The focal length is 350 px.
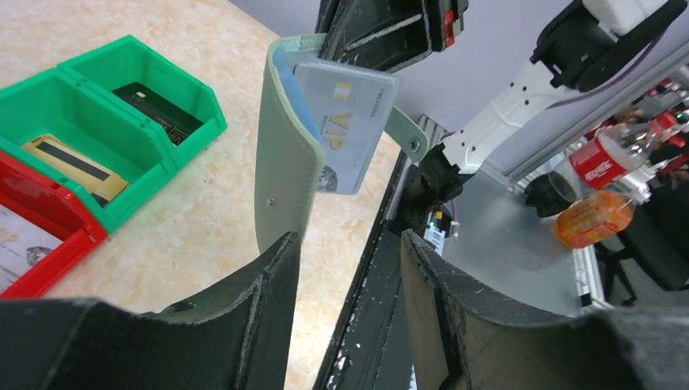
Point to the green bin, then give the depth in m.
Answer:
(195, 114), 0.554 m

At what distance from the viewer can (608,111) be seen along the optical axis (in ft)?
2.491

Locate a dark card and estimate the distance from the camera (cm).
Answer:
[154,109], 52.8 cm

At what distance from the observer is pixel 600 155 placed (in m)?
0.761

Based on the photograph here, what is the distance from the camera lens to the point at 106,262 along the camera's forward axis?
1.339ft

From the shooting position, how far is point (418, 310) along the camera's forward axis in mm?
106

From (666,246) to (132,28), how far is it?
291.1 cm

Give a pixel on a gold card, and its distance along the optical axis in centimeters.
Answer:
[73,159], 43.8 centimeters

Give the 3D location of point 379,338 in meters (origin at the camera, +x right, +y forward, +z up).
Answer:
(0.042, 0.515, -0.211)

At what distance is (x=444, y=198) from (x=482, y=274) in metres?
0.188

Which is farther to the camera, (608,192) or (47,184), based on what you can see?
(608,192)

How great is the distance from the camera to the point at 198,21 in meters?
0.717

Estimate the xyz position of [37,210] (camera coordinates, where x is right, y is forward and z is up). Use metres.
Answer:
(-0.346, 0.384, -0.017)

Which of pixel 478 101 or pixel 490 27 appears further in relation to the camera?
pixel 478 101

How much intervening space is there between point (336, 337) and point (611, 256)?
2554 mm

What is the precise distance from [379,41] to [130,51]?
473 millimetres

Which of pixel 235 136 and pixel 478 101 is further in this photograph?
pixel 478 101

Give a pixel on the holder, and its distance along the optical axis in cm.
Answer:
(284,162), 15.7 cm

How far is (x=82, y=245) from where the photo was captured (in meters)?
0.374

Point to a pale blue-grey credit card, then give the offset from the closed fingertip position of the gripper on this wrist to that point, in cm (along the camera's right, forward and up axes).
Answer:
(349, 121), offset (0.0, 5.6, 6.2)

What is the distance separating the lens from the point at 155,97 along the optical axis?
540mm

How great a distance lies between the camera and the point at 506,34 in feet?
2.413
